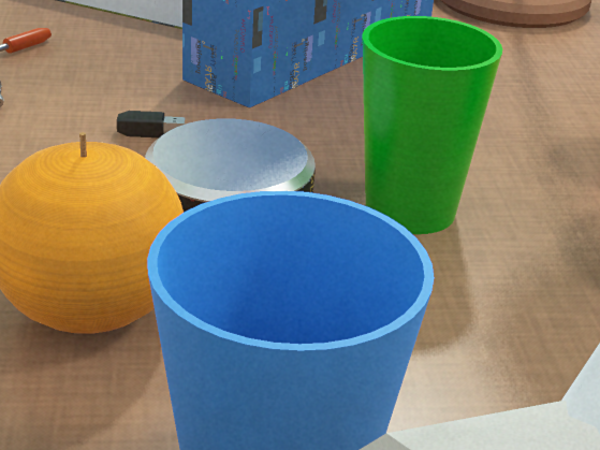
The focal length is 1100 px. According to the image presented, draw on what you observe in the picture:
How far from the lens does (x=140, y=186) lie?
1.461 ft

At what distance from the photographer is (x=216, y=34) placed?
0.67 meters

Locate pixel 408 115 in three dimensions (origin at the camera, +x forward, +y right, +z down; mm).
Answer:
(520, 51, -52)

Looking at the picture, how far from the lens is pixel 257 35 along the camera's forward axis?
0.65 meters

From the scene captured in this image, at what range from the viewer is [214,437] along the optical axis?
0.34 m

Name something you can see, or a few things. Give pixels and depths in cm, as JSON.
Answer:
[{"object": "cup", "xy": [287, 296], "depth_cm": 40.1}, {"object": "plug", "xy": [20, 41], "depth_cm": 72.3}]

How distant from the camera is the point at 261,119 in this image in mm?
663

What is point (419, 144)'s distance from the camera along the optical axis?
528 millimetres

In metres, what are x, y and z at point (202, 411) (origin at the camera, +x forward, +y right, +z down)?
(0.340, -0.030, 0.058)

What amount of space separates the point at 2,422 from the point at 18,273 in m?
0.06

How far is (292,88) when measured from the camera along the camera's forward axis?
27.71 inches

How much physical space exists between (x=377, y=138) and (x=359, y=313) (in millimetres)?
166

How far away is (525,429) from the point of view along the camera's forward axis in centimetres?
21.6

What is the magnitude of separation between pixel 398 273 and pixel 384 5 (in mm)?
417

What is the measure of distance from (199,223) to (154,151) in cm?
18.0
